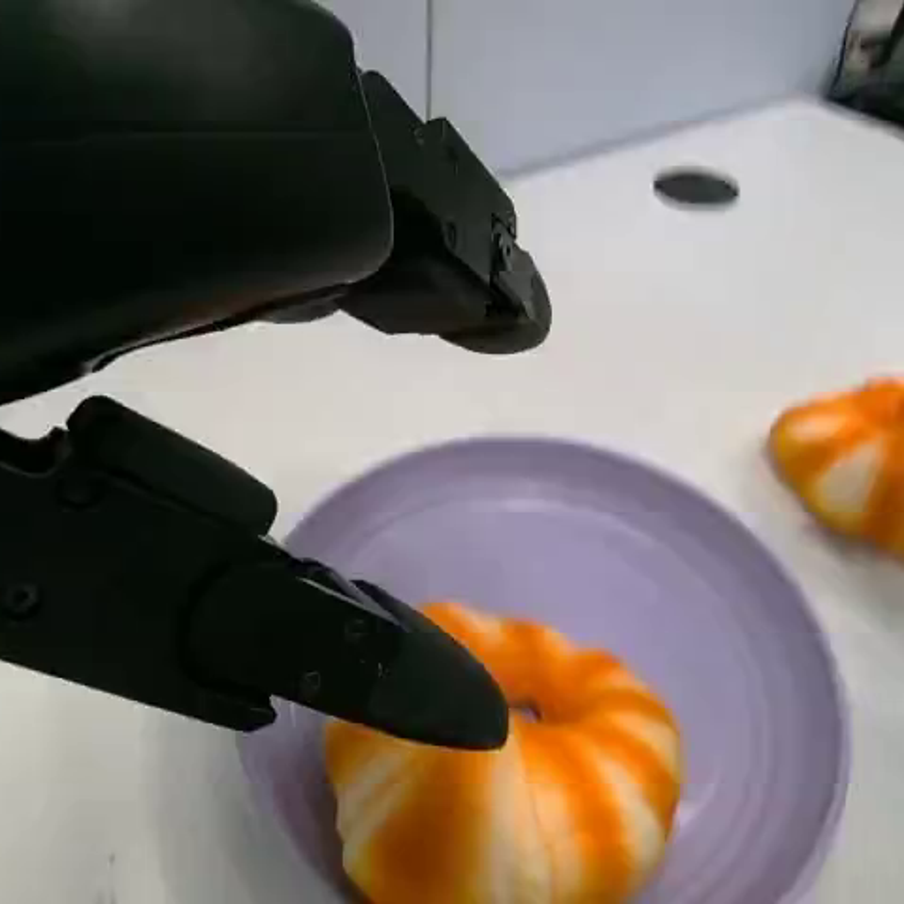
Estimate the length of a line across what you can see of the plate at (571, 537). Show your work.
True span ~ 18.7 cm
Edges: (429, 449), (825, 849)
Span in the image = sqrt((825 - 429)**2 + (849 - 449)**2) = 563 px
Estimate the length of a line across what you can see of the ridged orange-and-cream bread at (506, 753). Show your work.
True span ~ 10.4 cm
Edges: (326, 753), (678, 753)
Span in the image = 678 - 326 = 352 px
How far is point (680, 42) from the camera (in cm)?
52.2
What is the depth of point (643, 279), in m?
0.438
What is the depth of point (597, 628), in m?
0.277
